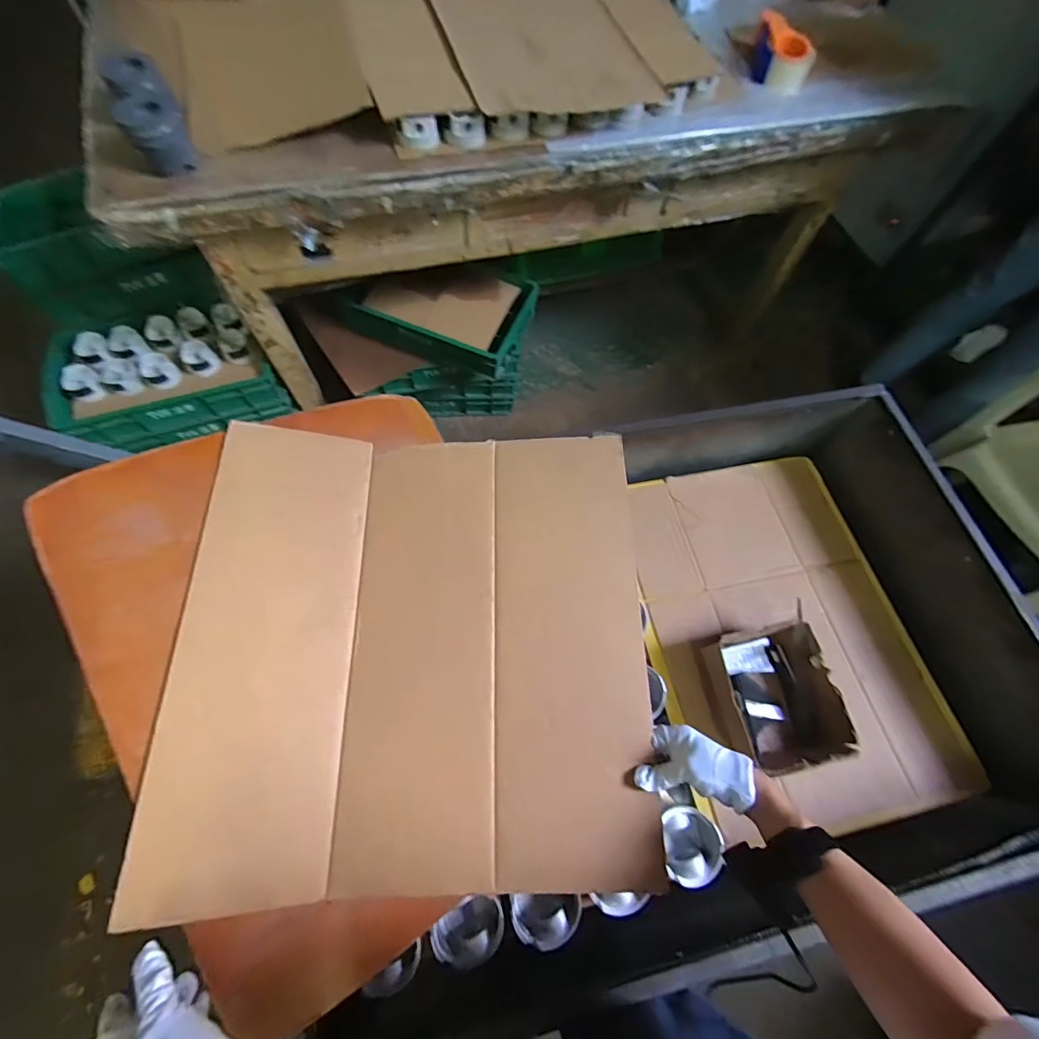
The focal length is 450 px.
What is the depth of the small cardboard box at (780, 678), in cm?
76.0
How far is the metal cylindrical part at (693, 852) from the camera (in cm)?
65.0
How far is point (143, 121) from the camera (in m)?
0.705
